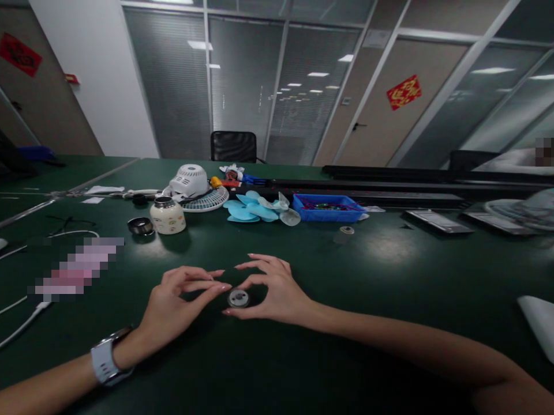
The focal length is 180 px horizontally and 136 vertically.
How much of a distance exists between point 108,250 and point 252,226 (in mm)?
347

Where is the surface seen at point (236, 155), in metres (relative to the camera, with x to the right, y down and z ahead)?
(-0.393, -0.655, 1.698)

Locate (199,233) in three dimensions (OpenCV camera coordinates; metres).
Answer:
(-0.206, 0.094, 0.455)

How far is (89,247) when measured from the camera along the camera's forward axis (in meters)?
0.307

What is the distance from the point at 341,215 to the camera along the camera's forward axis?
1.965 feet

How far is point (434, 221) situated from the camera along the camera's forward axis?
2.215ft

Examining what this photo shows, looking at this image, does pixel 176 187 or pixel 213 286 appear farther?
pixel 176 187

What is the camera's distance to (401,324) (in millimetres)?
274

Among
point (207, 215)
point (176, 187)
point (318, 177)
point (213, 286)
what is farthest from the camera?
point (318, 177)

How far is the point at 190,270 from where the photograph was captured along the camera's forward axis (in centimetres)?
21.9

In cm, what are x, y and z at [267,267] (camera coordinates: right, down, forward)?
(-1.7, 13.0, 29.3)

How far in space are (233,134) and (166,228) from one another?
1.531 m

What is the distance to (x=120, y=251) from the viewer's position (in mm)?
358

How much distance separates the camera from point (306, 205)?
2.095 ft

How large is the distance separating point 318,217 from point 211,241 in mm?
334

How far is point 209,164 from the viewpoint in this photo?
4.914ft

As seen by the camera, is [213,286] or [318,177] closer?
[213,286]

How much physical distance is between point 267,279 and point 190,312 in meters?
0.114

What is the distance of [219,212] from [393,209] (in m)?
0.639

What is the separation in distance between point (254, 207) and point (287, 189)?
0.197 meters

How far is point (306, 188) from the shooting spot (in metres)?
0.709

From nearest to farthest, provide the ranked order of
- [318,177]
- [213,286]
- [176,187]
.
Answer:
1. [213,286]
2. [176,187]
3. [318,177]
